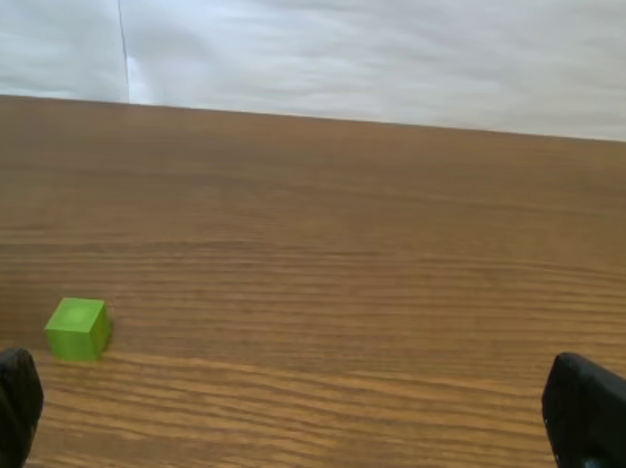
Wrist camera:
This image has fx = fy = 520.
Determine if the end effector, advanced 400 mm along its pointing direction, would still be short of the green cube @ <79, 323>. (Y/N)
N
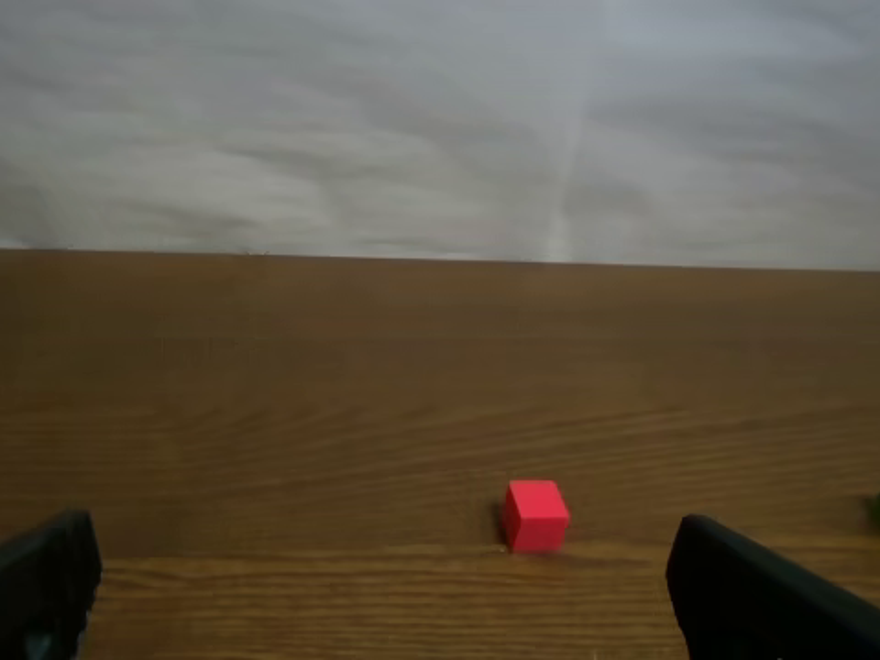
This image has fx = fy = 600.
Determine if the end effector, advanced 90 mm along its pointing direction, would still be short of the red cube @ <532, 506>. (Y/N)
Y
